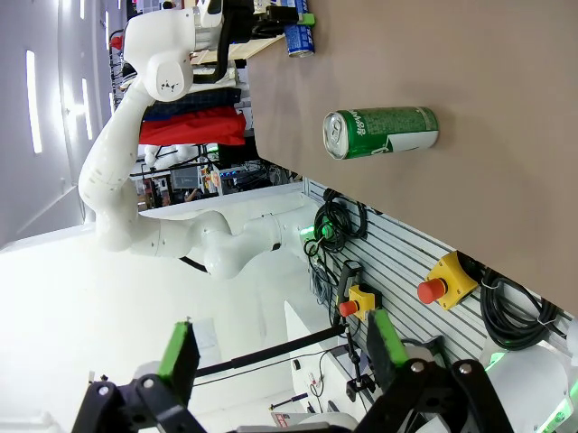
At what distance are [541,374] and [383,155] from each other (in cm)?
40.5

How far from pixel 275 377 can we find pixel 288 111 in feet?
7.019

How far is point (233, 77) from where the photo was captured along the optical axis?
70.84 inches

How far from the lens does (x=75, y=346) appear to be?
177.7 cm

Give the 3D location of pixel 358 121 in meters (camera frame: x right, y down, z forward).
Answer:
(0.072, -0.104, 0.316)

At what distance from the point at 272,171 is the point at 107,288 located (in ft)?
8.325

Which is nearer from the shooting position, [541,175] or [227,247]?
[541,175]

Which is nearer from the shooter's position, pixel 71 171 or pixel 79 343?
pixel 79 343

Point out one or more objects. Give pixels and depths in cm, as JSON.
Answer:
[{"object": "slatted wall", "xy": [396, 244], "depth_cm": 69.9}]

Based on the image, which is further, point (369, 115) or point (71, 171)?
point (71, 171)

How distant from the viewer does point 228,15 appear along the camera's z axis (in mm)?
470

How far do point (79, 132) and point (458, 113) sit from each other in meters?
5.241

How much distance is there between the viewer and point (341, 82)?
0.521m

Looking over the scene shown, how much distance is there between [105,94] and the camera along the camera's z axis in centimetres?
587.8

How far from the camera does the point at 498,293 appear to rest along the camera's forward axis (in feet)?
1.396

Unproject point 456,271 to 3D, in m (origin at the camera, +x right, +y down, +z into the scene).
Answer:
(0.275, 0.079, 0.479)

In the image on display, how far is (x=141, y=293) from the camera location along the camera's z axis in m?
1.872

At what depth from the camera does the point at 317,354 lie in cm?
105.0
